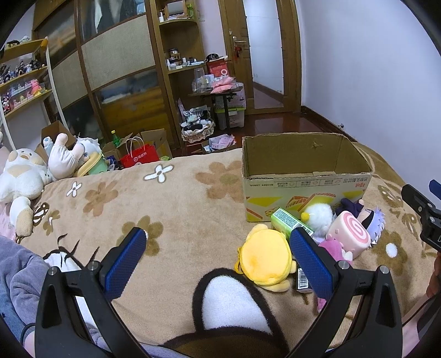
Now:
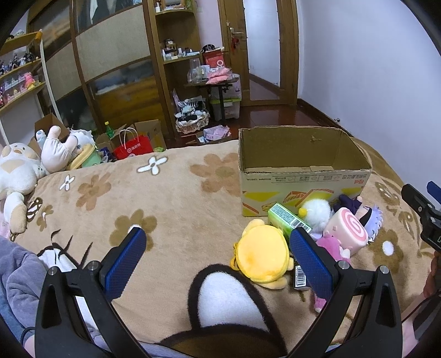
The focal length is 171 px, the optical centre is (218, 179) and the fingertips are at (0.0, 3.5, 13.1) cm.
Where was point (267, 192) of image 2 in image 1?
[270, 197]
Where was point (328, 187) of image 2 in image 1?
[330, 192]
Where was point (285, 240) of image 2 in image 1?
[288, 243]
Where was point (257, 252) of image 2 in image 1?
[260, 256]
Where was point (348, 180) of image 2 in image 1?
[349, 183]
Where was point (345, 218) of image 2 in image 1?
[347, 221]
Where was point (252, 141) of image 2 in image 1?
[255, 149]
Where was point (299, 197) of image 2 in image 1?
[302, 202]
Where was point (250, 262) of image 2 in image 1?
[253, 265]
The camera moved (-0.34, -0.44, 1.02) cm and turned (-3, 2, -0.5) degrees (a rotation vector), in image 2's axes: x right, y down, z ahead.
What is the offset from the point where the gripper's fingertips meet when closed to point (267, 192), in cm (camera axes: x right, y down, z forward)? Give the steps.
In image 1: (270, 197)
Lens distortion: small
With the camera's turn undone = (270, 197) rotated by (3, -2, 0.5) degrees = (263, 188)
Shift in x = 263 - 267 = -4 px, too small to triangulate
Depth ≈ 25.9 cm
Right of the camera ≈ 7.8 cm
Down from the camera ≈ 1.9 cm
From the fingertips = (right, down, depth) - fingertips = (7.8, 1.9, 25.9) - (0.0, 3.5, 13.1) = (7.8, -1.6, 12.8) cm
Would the fingertips close on that exact spot? no
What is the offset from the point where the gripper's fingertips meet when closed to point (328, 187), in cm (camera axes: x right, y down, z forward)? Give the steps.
In image 1: (330, 192)
Lens distortion: too large to triangulate
Depth ≈ 24.1 cm
Right of the camera ≈ 18.4 cm
Down from the camera ≈ 1.4 cm
From the fingertips = (right, down, depth) - fingertips = (18.4, 1.4, 24.1) - (0.0, 3.5, 13.1) = (18.4, -2.1, 11.0) cm
Would the fingertips close on that exact spot? no
